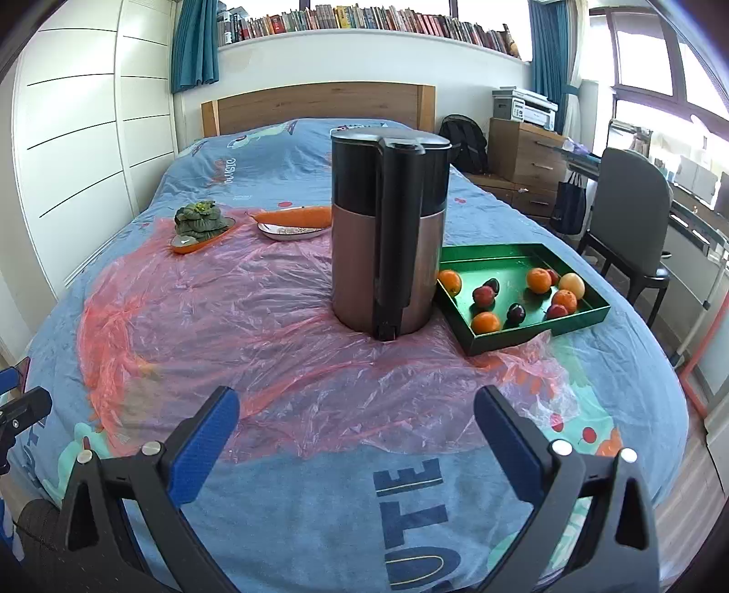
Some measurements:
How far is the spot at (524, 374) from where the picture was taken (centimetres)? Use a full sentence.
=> In camera coordinates, the spot at (524, 374) has a depth of 26.0 centimetres.
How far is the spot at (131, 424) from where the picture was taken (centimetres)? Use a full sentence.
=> In camera coordinates, the spot at (131, 424) has a depth of 22.2 centimetres.
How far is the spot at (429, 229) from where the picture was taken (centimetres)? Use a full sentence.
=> In camera coordinates, the spot at (429, 229) has a depth of 27.9 centimetres.
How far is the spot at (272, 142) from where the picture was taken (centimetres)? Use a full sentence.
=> In camera coordinates, the spot at (272, 142) has a depth of 109.3 centimetres.
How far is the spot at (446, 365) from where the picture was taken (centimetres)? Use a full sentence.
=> In camera coordinates, the spot at (446, 365) has a depth of 28.8 centimetres.
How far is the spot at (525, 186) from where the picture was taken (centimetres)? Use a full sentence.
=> In camera coordinates, the spot at (525, 186) has a depth of 146.8 centimetres.
